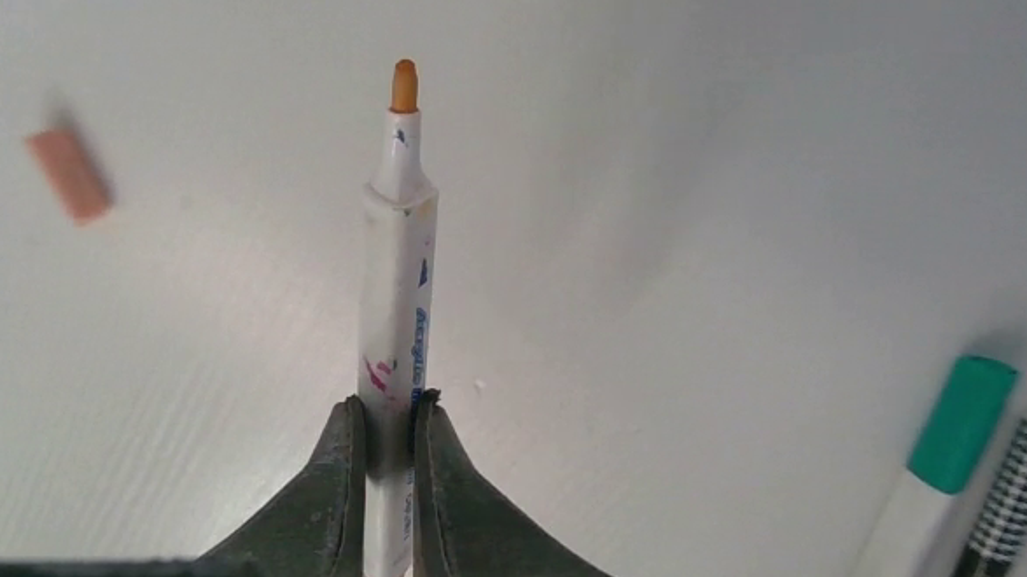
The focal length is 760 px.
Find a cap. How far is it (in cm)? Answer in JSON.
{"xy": [959, 427], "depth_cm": 16.9}
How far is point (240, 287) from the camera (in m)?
0.234
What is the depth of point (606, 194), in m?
0.187
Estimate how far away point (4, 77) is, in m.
0.241
